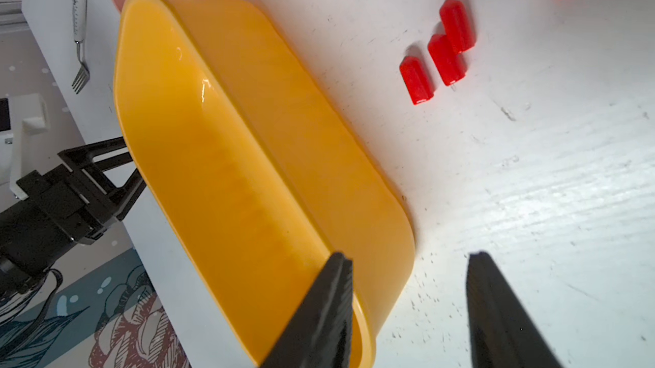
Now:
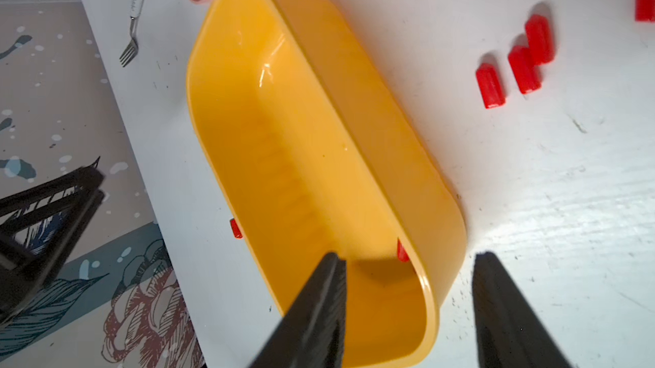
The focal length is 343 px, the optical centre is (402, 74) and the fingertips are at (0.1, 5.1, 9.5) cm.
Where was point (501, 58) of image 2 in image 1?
[423, 49]
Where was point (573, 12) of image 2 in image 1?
out of view
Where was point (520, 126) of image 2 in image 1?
[452, 119]
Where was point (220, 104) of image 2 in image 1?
[155, 129]
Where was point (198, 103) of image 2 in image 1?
[130, 130]
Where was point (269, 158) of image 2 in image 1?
[215, 177]
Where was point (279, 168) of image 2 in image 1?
[228, 186]
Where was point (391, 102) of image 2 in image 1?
[327, 106]
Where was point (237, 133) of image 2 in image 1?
[178, 157]
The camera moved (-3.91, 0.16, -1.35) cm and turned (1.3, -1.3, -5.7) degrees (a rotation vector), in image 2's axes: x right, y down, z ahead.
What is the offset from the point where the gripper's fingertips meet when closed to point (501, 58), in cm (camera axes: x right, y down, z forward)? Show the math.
Match in image 1: (423, 49)
Lens distortion: small
Corrected for the turn = (423, 49) rotated by (-1.3, 1.3, 5.7) degrees = (433, 59)
Disparity in x = 433 − 501 = -68 px
Pixels from centre = 433 − 402 = 31 px
Depth = (focal length × move right − pixels from centre × move ahead) ÷ disparity = (343 × (-3.91) − 31 × (-1.35)) ÷ (-68) = (-1341.13 − (-41.85)) ÷ (-68) = -1299.28 ÷ (-68) = 19.1 cm
Right of the camera = (x − centre x) × depth ÷ focal length = (501 − 402) × 19.1 ÷ 343 = 5.5 cm
Down from the camera = (y − centre y) × depth ÷ focal length = (58 − 74) × 19.1 ÷ 343 = -0.9 cm
From the fingertips = (right, down, depth) − fingertips = (5.5, -0.9, 19.1) − (0.1, 5.1, 9.5) = (5.4, -6.0, 9.6) cm
Between the fingers? no
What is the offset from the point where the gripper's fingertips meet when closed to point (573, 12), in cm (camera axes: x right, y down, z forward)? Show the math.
Match in image 1: out of view, so can't triangulate
Estimated depth ≈ 16.9 cm
Right of the camera ≈ 8.5 cm
Down from the camera ≈ -2.9 cm
From the fingertips = (right, down, depth) − fingertips = (8.5, -2.9, 16.9) − (0.1, 5.1, 9.5) = (8.4, -8.0, 7.4) cm
Between the fingers? no
